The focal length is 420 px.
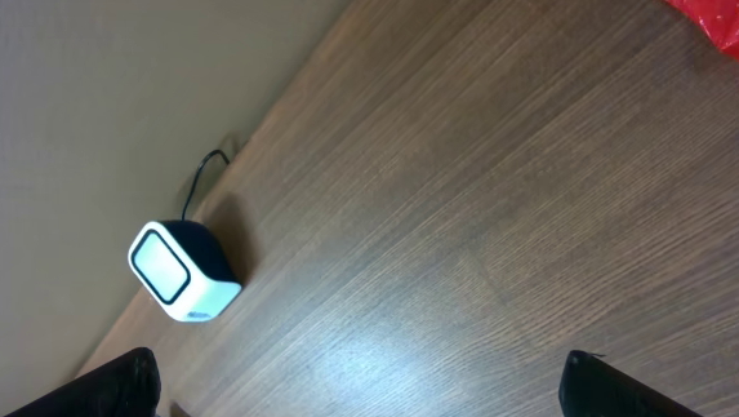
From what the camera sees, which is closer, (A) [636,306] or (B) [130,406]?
(B) [130,406]

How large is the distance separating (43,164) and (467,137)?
1.401ft

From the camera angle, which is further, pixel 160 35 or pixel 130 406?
pixel 160 35

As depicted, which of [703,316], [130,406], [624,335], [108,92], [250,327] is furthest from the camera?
[250,327]

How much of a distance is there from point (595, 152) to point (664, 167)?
0.045 metres

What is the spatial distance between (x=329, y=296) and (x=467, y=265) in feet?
0.524

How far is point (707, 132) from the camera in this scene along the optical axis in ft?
0.923

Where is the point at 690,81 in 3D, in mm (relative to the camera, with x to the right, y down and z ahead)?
(217, -86, 287)

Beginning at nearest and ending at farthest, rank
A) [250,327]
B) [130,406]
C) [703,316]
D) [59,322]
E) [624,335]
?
[130,406] < [703,316] < [624,335] < [250,327] < [59,322]

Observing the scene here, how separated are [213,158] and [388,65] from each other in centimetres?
26.4

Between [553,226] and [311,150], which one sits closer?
[553,226]

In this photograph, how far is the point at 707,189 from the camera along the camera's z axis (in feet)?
0.917

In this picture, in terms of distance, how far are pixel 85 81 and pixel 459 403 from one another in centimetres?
44.8

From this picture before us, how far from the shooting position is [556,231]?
0.328 metres

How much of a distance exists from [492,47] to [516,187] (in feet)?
0.409

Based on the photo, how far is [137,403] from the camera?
85mm

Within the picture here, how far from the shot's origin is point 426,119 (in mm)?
396

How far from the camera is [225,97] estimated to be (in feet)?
1.567

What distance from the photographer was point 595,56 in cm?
32.0

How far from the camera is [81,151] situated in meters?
0.433

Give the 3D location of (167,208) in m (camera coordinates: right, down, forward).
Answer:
(-0.280, 0.000, 0.570)

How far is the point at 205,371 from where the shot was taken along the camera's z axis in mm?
561

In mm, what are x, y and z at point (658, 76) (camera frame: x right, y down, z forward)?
(203, -92, 298)
